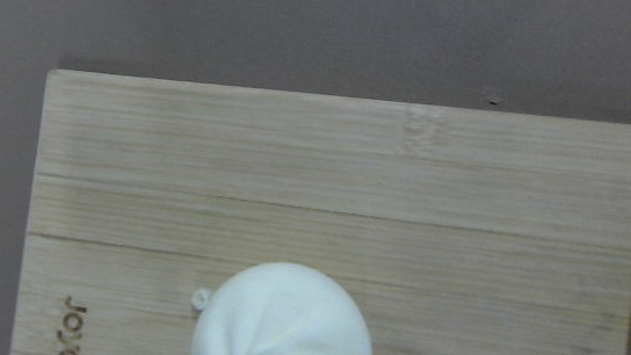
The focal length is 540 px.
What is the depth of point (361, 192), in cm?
19.2
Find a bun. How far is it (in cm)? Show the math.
Position in the image: (281, 330)
Edge pixels: (197, 322), (365, 322)
Apparent span = 365 - 197 = 168 px
Physical span ≈ 5.4 cm
Depth = focal length · physical span / apparent span = 540 · 5.4 / 168 = 17.4 cm
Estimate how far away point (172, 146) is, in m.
0.201
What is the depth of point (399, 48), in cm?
21.1
